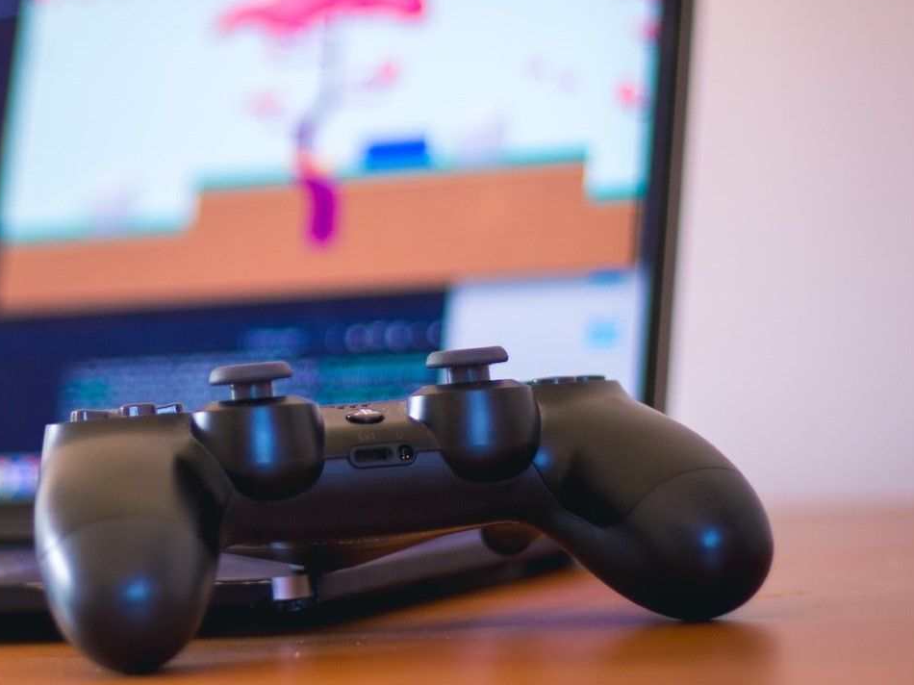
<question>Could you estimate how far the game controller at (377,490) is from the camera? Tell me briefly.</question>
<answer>I'd say 481 mm.</answer>
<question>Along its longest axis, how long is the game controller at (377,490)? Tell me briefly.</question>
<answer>Maybe 155 mm.</answer>
